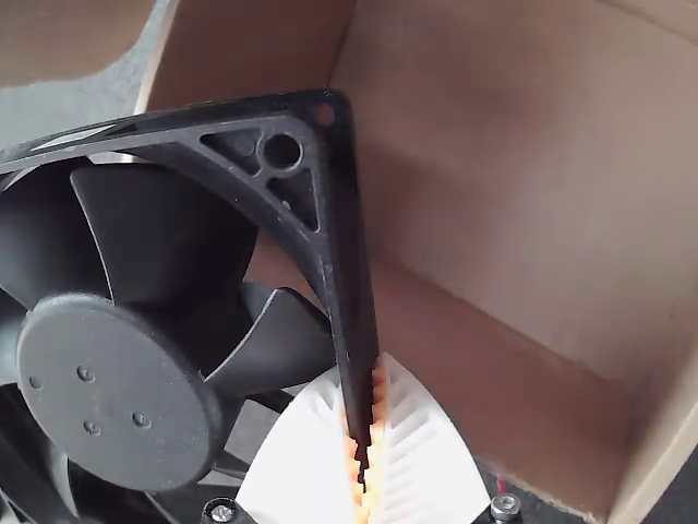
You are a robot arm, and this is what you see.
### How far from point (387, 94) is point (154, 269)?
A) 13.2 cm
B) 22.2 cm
A

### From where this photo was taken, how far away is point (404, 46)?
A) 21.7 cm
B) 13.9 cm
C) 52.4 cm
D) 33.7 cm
A

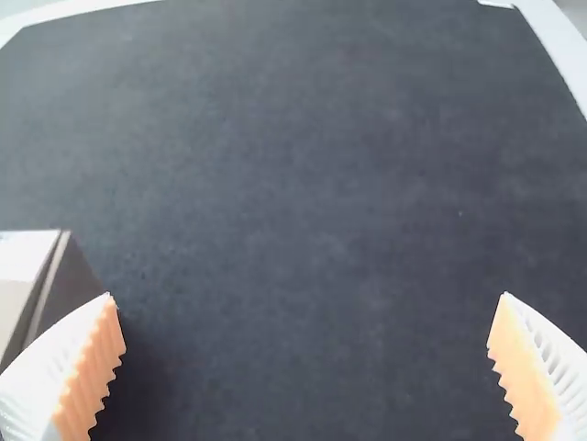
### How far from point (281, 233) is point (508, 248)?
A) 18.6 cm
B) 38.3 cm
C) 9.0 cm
A

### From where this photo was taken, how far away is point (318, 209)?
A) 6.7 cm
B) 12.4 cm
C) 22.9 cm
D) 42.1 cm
D

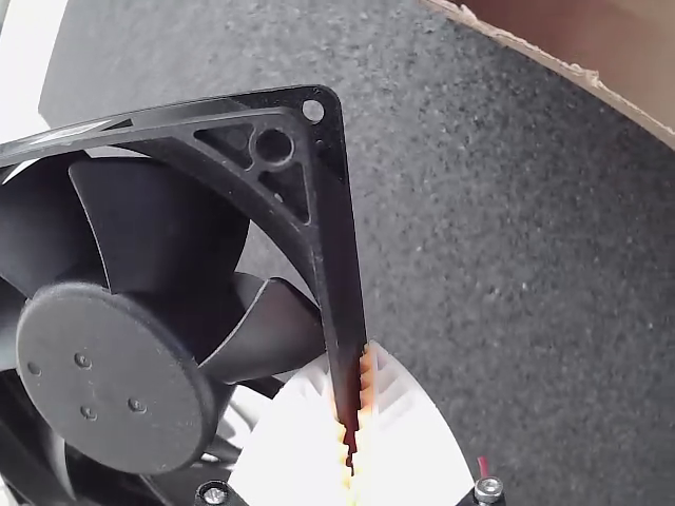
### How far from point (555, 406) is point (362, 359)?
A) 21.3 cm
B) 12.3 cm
B

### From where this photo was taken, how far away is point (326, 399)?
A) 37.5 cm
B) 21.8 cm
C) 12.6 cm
C

